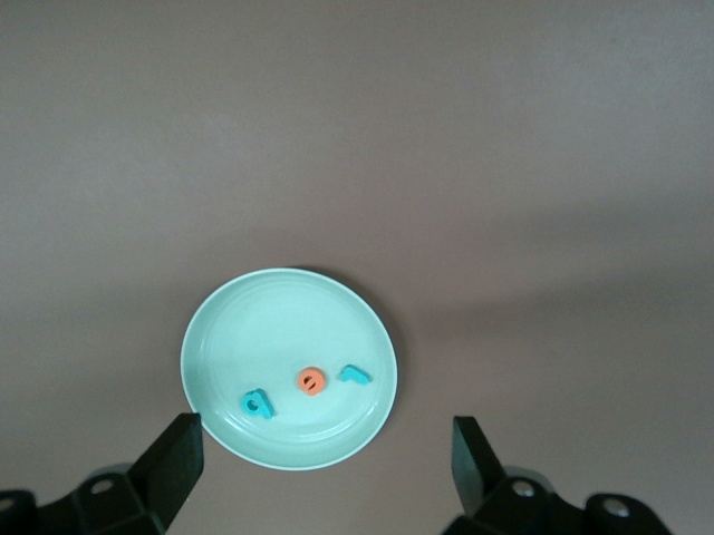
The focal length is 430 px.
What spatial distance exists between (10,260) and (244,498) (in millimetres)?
331

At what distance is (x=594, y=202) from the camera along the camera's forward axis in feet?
1.20

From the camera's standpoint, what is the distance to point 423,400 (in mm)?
414

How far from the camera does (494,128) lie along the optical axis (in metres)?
0.36

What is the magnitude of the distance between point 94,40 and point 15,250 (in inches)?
8.17

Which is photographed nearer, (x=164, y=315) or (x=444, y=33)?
(x=444, y=33)

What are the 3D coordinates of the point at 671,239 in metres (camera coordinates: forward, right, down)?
(0.368, 0.268, -0.026)

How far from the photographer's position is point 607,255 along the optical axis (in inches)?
14.75

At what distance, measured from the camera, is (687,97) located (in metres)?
0.34

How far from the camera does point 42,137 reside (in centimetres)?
38.0

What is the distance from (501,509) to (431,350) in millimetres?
308

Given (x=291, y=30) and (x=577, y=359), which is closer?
(x=291, y=30)

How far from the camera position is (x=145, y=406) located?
1.422 feet

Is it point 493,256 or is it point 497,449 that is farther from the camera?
point 497,449

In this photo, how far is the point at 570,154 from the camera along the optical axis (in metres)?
0.36

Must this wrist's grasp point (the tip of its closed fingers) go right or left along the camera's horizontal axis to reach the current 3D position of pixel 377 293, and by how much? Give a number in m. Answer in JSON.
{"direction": "right", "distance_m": 0.027}

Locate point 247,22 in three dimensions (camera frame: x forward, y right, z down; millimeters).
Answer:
(351, -92, -202)

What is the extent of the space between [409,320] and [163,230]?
0.24 m

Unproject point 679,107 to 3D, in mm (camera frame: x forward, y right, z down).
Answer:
(346, 259, -131)

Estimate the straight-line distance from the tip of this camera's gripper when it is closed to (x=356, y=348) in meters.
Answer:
0.24

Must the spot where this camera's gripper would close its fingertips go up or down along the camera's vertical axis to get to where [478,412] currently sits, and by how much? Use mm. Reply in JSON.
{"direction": "down", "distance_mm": 79}

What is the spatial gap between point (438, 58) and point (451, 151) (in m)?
0.07

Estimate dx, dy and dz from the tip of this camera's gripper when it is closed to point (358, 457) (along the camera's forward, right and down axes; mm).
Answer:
(268, 10, 129)

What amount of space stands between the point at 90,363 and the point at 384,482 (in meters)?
0.32

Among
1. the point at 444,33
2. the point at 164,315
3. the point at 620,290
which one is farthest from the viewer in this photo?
the point at 164,315

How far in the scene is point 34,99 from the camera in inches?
14.70

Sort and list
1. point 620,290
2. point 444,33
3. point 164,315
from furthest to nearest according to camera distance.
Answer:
point 164,315 > point 620,290 > point 444,33
